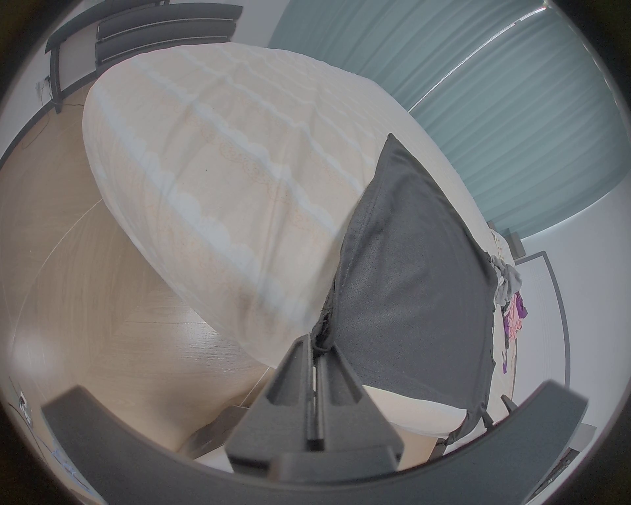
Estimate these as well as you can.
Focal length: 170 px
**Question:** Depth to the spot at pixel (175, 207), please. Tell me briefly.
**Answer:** It's 9.7 centimeters away.

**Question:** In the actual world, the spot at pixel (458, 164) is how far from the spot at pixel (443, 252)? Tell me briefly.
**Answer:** About 157.4 centimeters, straight-line.

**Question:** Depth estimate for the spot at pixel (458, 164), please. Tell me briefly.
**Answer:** That's 112.8 centimeters.

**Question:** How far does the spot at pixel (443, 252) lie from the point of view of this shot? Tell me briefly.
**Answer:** It's roughly 25.6 centimeters from the lens.

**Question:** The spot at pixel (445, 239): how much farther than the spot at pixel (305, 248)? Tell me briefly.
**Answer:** About 14.5 centimeters.

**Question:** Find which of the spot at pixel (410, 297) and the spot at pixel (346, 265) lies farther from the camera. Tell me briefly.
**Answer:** It's the spot at pixel (410, 297).

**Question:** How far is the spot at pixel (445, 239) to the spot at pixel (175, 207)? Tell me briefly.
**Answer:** Estimated: 39.0 centimeters.

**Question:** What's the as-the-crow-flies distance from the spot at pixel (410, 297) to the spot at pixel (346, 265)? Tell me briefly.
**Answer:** They're about 9.9 centimeters apart.

